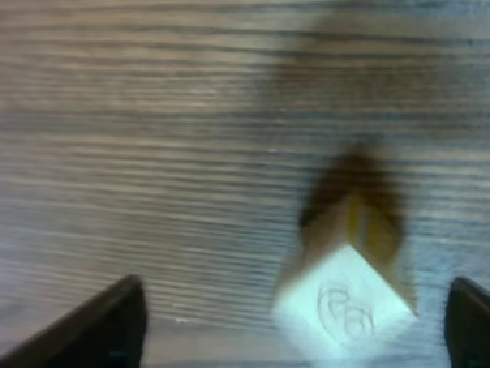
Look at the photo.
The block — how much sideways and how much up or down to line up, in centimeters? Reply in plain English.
About 1 cm to the right and 2 cm down.
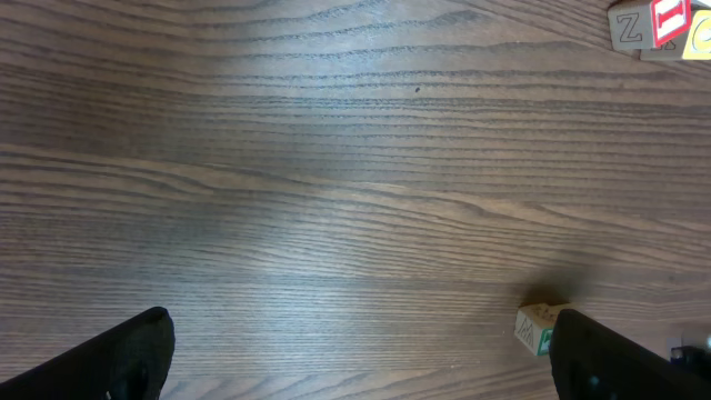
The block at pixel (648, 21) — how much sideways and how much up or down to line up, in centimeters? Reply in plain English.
About 19 cm to the right and 7 cm up.
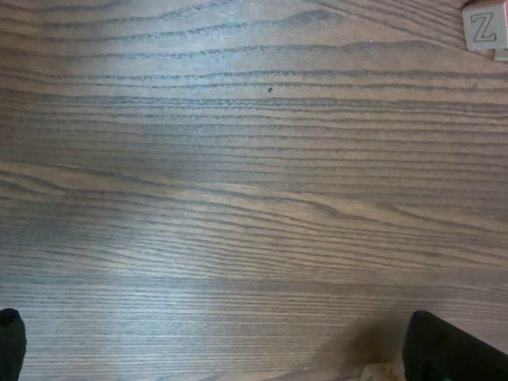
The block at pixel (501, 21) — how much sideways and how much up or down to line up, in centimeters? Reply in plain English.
About 19 cm to the right and 7 cm up.
